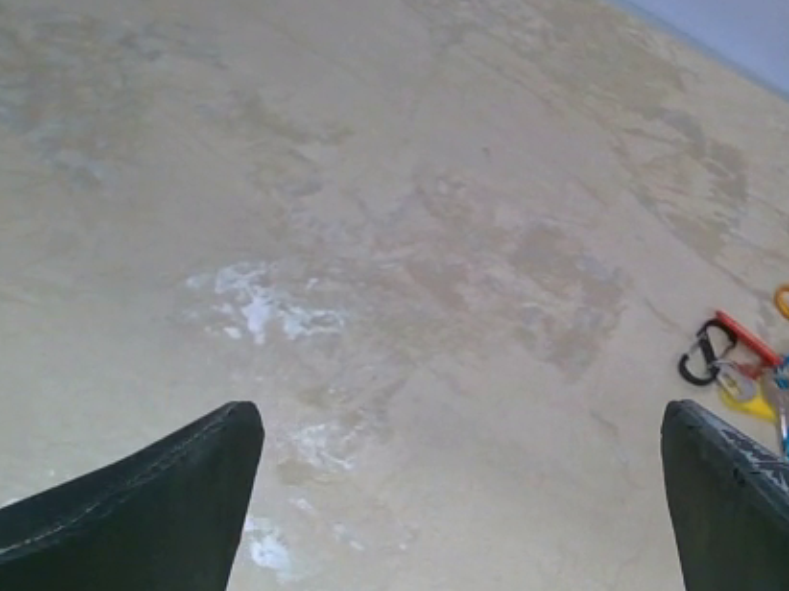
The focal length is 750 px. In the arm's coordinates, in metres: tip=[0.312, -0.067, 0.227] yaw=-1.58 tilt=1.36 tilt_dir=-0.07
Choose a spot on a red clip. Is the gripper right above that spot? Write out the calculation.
Red clip: at (770, 359)
Going straight down, the gripper lands at: (342, 586)
Offset right in the picture ≈ 0.234 m
Offset up in the picture ≈ 0.133 m
Picture right, in the arm's axes = (cos(yaw), sin(yaw)) = (cos(-1.58), sin(-1.58)) = (-0.009, -1.000)
Picture up, in the arm's axes = (-sin(yaw), cos(yaw)) = (1.000, -0.009)
Move = offset right × picture right + offset up × picture up = 0.234 × (-0.009, -1.000) + 0.133 × (1.000, -0.009) = (0.131, -0.235) m
Goal = tip + move = (0.312, -0.067) + (0.131, -0.235) = (0.443, -0.302) m
Distance to move = √(0.131² + (-0.235)²) = 0.269 m
Lined up (within 0.02 m)? 0.269 ≥ 0.02, so no
